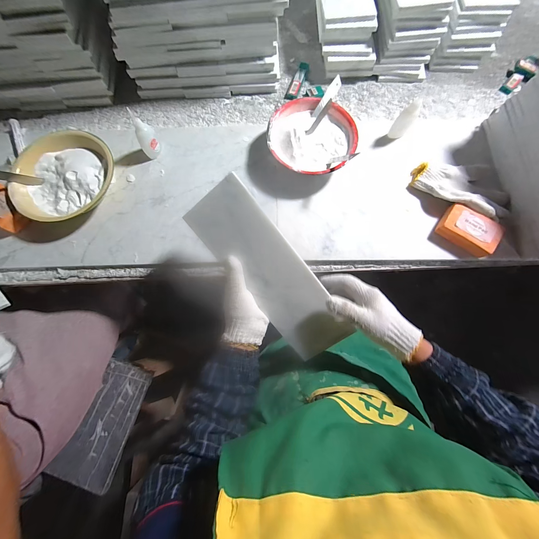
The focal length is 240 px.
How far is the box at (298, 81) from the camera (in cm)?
55.0
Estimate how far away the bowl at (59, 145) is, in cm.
46.9
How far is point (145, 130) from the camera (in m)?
0.450
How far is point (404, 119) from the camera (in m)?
0.458
